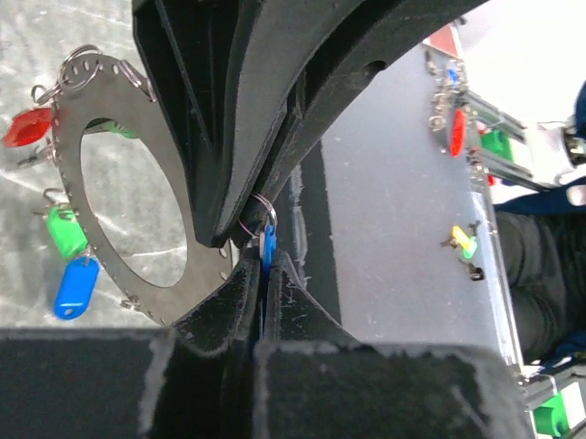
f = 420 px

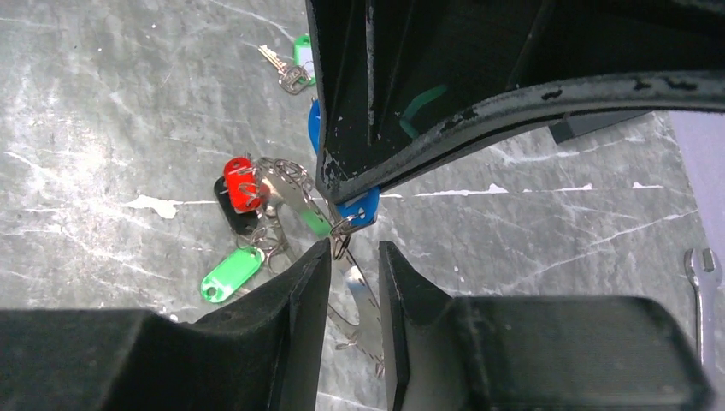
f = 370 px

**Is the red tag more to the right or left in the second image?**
left

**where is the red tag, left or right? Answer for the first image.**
right

